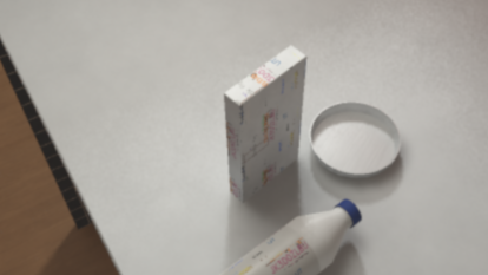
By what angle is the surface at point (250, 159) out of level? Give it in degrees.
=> 90
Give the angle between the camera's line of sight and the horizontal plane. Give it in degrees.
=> 53
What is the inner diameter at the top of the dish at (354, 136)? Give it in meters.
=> 0.11
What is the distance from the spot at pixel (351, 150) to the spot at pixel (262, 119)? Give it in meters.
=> 0.18
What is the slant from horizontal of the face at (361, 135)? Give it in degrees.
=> 0
